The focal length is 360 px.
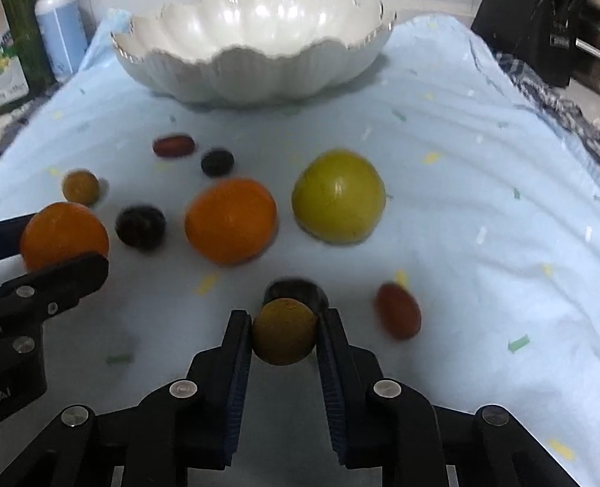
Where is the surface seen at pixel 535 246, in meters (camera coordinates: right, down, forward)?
(0.145, 0.004, 0.191)

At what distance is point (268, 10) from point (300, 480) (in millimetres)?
486

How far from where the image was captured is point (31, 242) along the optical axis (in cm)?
12.8

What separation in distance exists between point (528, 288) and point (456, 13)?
1.638ft

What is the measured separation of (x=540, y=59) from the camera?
0.35 meters

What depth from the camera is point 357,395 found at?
7.9cm

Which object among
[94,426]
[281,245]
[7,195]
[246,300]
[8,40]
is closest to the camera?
[94,426]

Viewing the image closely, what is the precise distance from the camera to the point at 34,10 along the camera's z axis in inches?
11.74

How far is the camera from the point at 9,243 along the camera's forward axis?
0.438ft

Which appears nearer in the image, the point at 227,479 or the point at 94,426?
the point at 94,426

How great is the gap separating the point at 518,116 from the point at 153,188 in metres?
0.33

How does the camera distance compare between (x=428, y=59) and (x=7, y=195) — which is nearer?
(x=7, y=195)

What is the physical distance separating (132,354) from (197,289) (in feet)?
0.15

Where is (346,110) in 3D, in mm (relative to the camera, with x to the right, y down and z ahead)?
(40, -112, 292)

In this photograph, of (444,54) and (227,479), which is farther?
(444,54)

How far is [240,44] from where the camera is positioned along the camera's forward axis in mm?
403

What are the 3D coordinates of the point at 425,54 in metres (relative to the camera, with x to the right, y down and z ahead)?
(0.160, -0.235, 0.394)

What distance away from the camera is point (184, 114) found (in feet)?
0.96

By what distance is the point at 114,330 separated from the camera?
0.16 m

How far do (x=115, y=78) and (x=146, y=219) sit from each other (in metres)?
0.29

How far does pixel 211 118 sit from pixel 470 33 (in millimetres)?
385

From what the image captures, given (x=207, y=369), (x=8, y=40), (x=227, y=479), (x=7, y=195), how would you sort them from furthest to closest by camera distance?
1. (x=8, y=40)
2. (x=7, y=195)
3. (x=227, y=479)
4. (x=207, y=369)

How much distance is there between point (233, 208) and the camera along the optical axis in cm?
16.8
